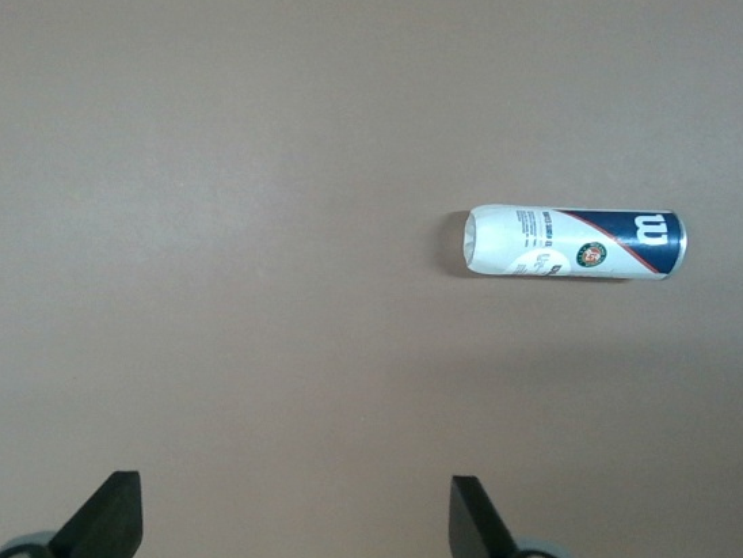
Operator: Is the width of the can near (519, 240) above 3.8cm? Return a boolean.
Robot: true
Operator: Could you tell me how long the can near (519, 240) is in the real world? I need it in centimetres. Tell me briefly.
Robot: Maybe 22.1cm.
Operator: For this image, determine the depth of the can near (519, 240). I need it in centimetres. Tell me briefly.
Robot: It's roughly 53.9cm from the lens.
